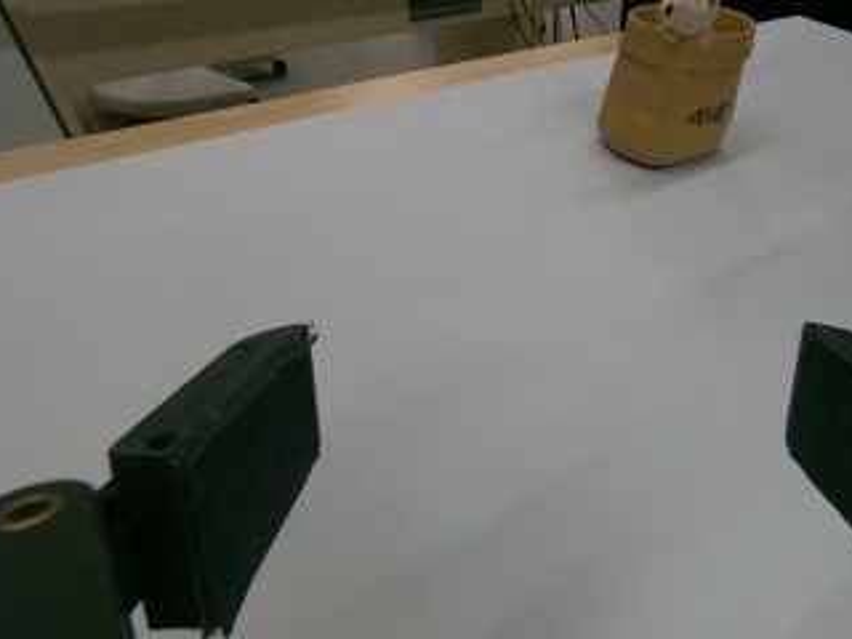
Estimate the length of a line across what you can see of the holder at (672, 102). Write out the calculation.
True size ≈ 7.6 cm
Opposite edges: (612, 64), (735, 99)
Apparent size = √((735 - 612)² + (99 - 64)²) = 128 px
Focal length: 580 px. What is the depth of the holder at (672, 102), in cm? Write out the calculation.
Distance from the camera = focal length × true size / apparent size = 580 × 7.6 / 128 = 34.4 cm
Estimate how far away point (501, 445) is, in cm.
20.6
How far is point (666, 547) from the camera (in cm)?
18.0
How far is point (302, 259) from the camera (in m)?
0.284
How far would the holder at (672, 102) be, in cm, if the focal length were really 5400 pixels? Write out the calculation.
Distance from the camera = focal length × true size / apparent size = 5400 × 7.6 / 128 = 320.6 cm
